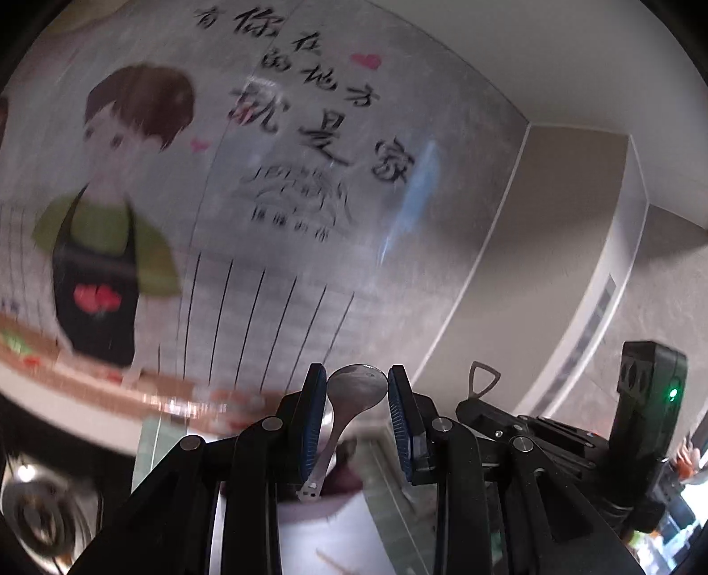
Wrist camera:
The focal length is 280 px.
Question: How far is the metal spoon at [354, 389] from me, looking through this camera? (in centimeters) Round it. Leave out the unit.
Answer: 12

Question: distance camera point [331, 135]
(in centimeters) Round it. Leave out the unit.
Answer: 27

Question: Please determine how far apart point [331, 135] and the metal spoon at [354, 389] are. (in centimeters) Round it. Leave out the unit.
Answer: 27

Question: I'd like to know the distance between point [436, 240] and point [142, 368]. (in centimeters) Round it. Leave out the unit.
Answer: 47

Question: What depth would a depth sensor at the camera report for point [308, 179]? (in centimeters) Round it. Leave out the unit.
Answer: 29

Question: Camera distance of point [142, 368]? (in centimeters) Round it. Leave out the unit.
Answer: 30

Question: Of point [436, 240] and point [216, 276], which sits deeper in the scene?
Answer: point [436, 240]

Question: How far away from the viewer does point [344, 286] sit? (in centimeters) Round it. Leave out the unit.
Answer: 36

